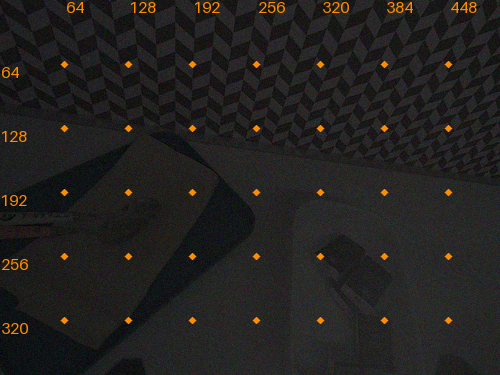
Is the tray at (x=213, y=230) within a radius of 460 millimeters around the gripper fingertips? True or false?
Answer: true
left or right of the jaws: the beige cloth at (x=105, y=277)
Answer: I'd say left.
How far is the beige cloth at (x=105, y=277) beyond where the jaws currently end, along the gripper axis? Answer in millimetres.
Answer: That'd be 216 millimeters.
